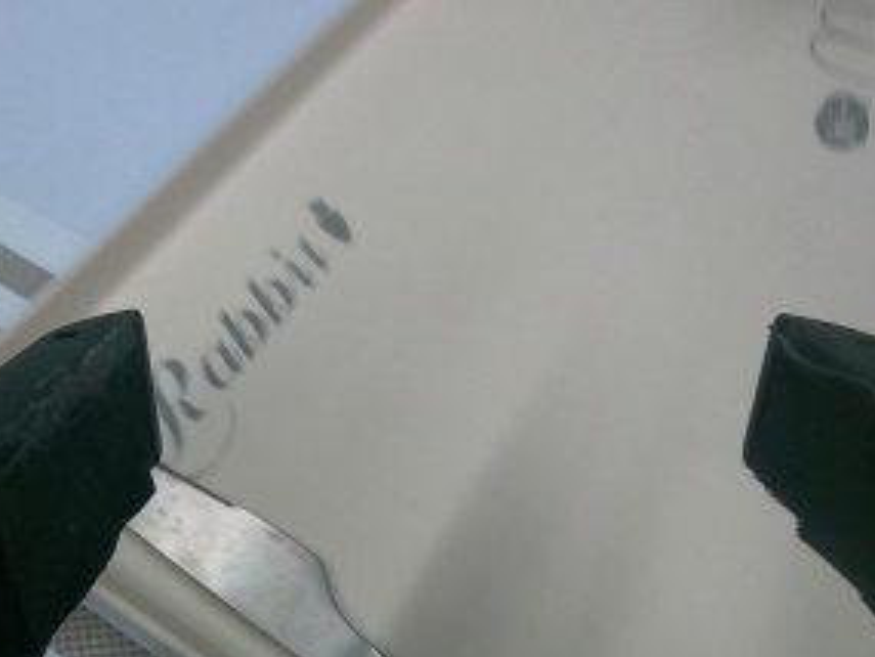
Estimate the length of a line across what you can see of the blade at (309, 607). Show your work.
Real span ≈ 1.6 cm
Endpoints: (284, 642), (328, 583)
Apparent span = √((328 − 284)² + (642 − 583)²) = 74 px
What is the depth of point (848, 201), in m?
0.23
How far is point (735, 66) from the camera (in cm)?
25.7
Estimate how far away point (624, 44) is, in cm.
26.1
